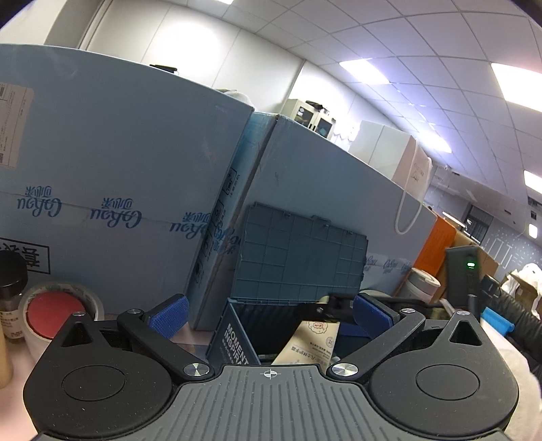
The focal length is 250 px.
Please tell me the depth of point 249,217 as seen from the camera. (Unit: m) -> 0.247m
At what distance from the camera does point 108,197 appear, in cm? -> 19.9cm
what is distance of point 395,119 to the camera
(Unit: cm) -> 413.9cm
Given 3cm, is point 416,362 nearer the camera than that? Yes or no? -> no
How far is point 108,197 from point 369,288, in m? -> 0.440m
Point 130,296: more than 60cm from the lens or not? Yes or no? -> no
